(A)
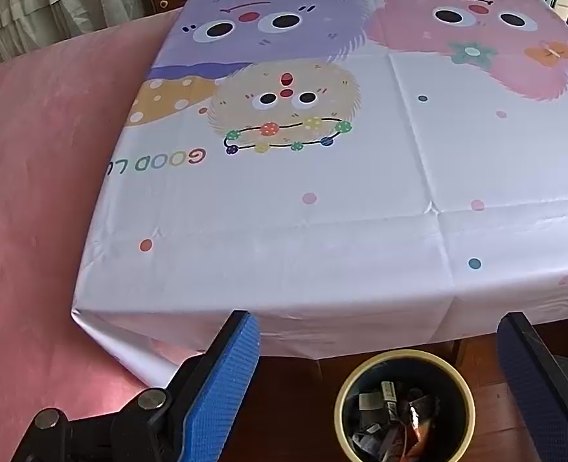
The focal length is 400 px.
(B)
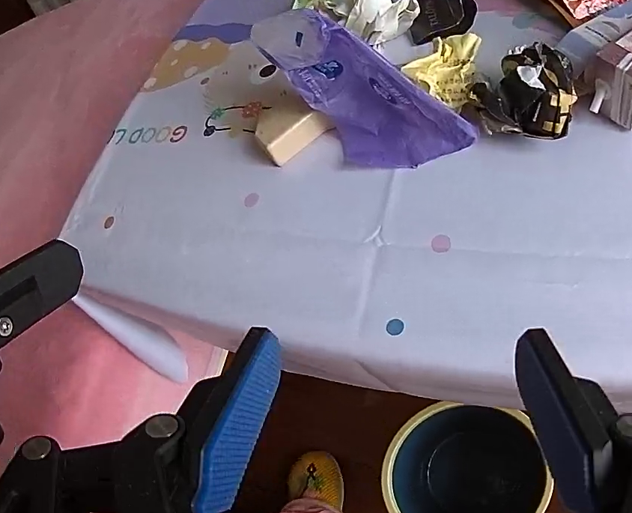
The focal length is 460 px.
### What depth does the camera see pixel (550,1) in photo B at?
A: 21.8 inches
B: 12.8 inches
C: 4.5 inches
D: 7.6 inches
B

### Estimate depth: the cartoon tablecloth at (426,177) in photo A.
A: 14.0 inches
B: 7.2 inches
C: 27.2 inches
A

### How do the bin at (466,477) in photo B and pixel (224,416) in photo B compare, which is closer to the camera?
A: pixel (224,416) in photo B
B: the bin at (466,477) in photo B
A

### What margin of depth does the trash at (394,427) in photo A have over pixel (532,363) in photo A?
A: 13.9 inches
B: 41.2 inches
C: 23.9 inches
C

